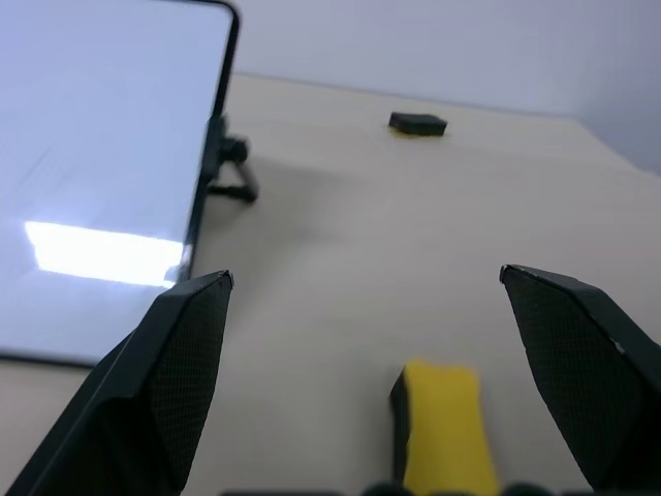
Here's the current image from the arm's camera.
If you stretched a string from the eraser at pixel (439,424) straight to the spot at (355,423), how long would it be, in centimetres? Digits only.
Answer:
3.7
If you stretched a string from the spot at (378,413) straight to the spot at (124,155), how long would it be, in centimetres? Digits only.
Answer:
17.4
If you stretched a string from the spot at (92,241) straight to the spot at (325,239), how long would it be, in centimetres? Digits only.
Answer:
13.6
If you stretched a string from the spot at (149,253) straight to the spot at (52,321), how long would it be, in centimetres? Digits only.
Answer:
5.2
